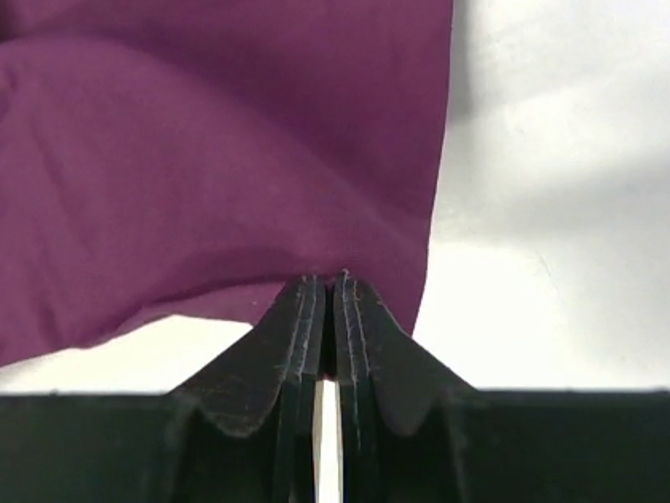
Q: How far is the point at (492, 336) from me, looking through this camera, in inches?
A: Around 11.2 inches
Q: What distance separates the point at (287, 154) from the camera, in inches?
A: Around 11.3 inches
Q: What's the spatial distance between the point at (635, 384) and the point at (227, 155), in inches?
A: Around 8.1 inches
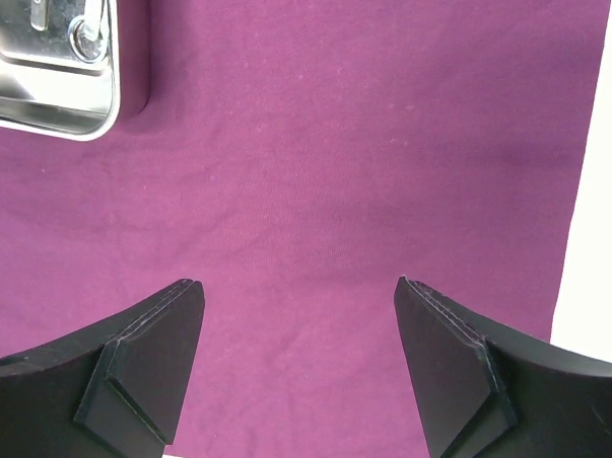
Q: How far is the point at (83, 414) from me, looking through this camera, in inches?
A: Around 2.7 inches
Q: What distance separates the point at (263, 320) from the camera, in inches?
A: Around 11.7 inches
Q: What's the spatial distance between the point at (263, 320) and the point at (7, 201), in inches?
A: Around 8.9 inches
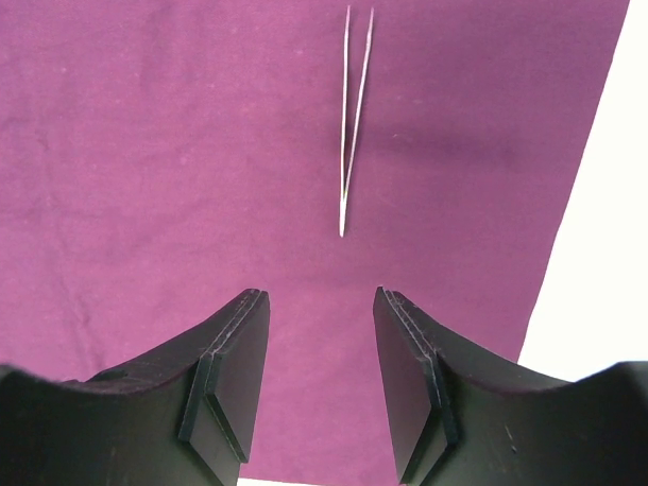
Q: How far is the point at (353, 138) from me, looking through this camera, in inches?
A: Around 8.7 inches
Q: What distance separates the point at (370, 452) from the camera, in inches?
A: Around 13.1 inches
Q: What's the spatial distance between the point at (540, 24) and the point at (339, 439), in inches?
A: Around 11.9 inches
